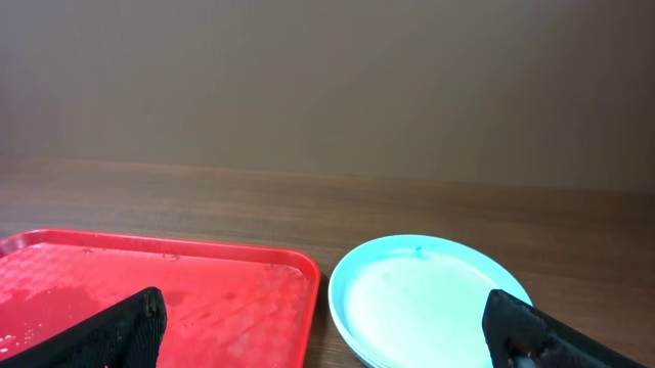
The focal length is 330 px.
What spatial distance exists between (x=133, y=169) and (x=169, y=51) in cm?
24.8

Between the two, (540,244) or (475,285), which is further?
(540,244)

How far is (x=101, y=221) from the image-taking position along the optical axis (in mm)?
489

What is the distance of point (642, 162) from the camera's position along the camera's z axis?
54.3cm

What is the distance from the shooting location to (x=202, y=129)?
2.107ft

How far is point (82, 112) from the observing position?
0.67m

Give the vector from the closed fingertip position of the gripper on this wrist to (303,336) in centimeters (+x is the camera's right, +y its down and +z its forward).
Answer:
(-1.8, 9.8, 19.0)

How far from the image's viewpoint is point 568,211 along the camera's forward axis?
0.51 m

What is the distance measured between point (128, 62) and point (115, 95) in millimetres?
76

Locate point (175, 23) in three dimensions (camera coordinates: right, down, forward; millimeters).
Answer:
(-253, -272, 560)

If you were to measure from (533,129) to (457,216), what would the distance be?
0.680ft

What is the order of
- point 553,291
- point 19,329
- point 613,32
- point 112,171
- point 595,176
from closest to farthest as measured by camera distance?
1. point 19,329
2. point 553,291
3. point 613,32
4. point 595,176
5. point 112,171

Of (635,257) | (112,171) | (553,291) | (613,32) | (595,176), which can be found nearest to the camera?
(553,291)

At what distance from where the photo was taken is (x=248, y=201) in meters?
0.54

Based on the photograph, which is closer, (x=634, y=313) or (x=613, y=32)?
(x=634, y=313)

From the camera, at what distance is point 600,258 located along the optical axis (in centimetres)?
40.8

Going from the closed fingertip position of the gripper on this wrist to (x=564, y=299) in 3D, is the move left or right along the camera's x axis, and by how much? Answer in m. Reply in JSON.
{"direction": "right", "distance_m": 0.253}

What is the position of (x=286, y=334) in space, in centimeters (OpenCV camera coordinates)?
(-3.5, 14.0, 30.4)

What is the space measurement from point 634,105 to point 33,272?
0.85 metres

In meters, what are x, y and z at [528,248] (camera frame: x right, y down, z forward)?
(0.263, 0.085, 0.425)

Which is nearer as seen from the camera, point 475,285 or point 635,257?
point 475,285

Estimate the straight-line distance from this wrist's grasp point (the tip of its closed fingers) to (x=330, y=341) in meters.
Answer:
0.23

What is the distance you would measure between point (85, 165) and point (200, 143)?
0.840 ft

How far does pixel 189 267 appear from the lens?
0.39 m

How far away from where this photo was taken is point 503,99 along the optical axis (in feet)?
1.75

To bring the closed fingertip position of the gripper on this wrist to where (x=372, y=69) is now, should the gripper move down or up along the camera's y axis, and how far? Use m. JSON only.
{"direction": "up", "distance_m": 0.222}

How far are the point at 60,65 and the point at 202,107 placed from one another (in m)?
0.29
